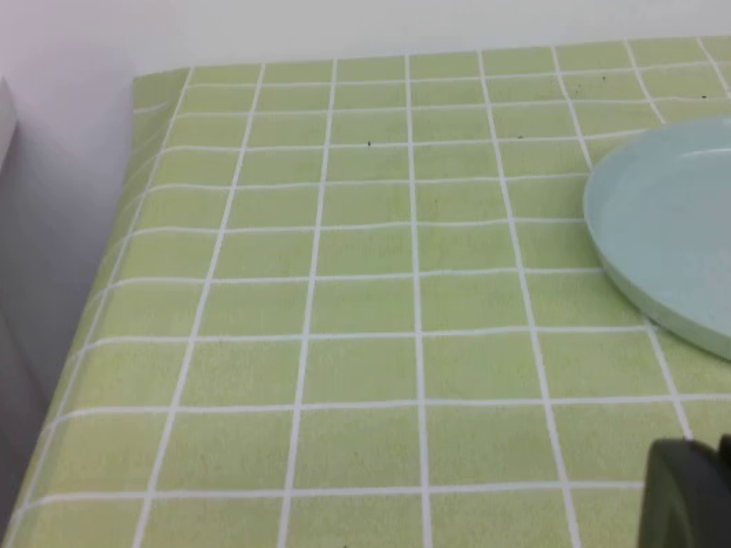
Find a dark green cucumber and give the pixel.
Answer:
I can't answer that: there isn't a dark green cucumber in the photo.
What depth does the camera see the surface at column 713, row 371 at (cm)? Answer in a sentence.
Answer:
By my estimate, the surface at column 713, row 371 is 34.2 centimetres from the camera.
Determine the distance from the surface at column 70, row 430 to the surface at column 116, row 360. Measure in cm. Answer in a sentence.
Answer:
The actual distance between the surface at column 70, row 430 and the surface at column 116, row 360 is close to 3.8 centimetres.
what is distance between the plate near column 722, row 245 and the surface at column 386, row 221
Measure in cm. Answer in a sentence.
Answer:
Measured in 3D, the distance from the plate near column 722, row 245 to the surface at column 386, row 221 is 16.5 centimetres.
